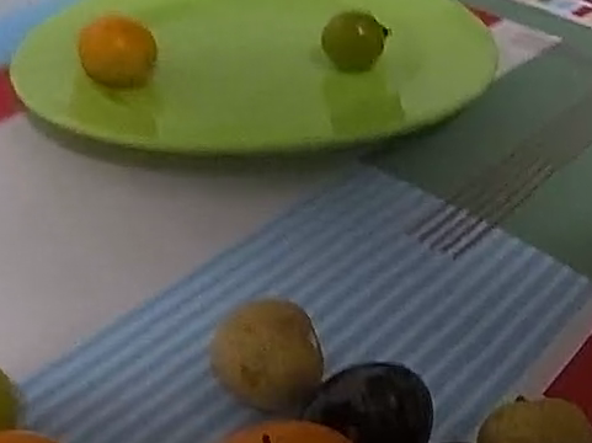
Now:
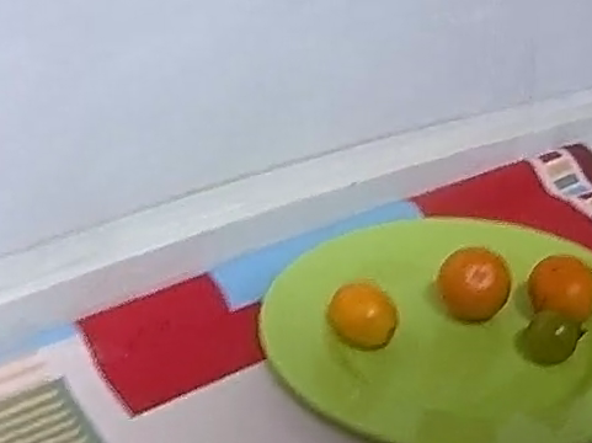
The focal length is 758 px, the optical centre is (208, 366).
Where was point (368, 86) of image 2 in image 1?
out of view
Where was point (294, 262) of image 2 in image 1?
[53, 17]
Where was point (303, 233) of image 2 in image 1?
out of view
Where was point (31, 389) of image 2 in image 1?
out of view
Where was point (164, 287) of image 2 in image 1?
out of view
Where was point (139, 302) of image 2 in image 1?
out of view
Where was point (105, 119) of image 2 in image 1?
out of view
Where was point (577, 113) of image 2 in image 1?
out of view
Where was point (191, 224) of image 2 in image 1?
out of view
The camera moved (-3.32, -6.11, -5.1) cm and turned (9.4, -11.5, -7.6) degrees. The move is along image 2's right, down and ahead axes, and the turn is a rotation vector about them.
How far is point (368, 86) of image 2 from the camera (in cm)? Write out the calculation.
Same point in image 1: out of view, so can't triangulate
Estimated depth ~ 45.1 cm
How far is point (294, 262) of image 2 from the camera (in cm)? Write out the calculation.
Same point in image 1: (53, 17)
Lens distortion: too large to triangulate
Estimated depth ~ 42.6 cm
